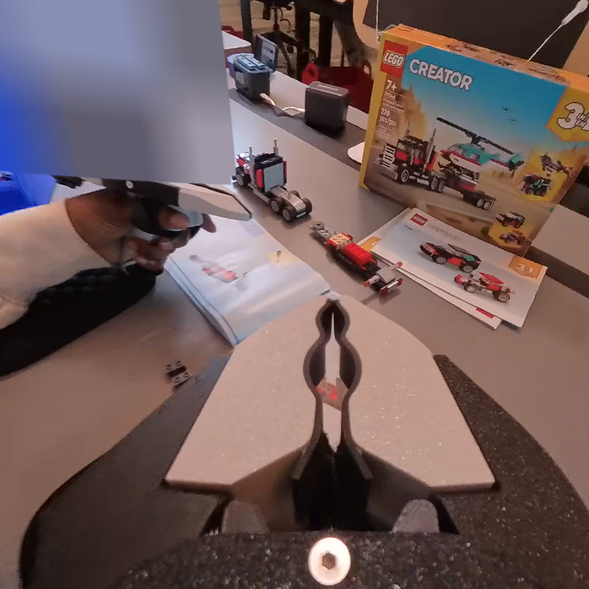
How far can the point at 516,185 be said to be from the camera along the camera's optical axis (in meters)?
0.39

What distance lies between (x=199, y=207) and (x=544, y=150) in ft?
1.18

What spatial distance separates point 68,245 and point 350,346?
322mm

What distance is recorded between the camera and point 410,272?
1.352 feet

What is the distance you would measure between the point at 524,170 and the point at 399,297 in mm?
202

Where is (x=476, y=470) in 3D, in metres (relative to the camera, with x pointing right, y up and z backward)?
(0.035, -0.034, -0.060)

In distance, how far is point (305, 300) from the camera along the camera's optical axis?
37.7 cm

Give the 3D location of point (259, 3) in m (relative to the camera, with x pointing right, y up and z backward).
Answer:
(-0.248, 2.466, -3.244)

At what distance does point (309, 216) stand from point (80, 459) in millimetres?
366

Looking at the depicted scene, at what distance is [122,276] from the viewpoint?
1.255ft

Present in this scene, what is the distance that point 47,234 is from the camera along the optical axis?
12.95 inches

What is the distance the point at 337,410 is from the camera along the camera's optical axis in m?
0.29

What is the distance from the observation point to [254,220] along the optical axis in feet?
1.57

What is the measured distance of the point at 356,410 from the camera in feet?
0.25

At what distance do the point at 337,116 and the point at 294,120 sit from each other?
90 millimetres

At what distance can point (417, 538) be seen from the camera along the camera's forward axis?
0.157 ft

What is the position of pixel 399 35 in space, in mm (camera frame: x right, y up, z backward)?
(122, 286, -399)
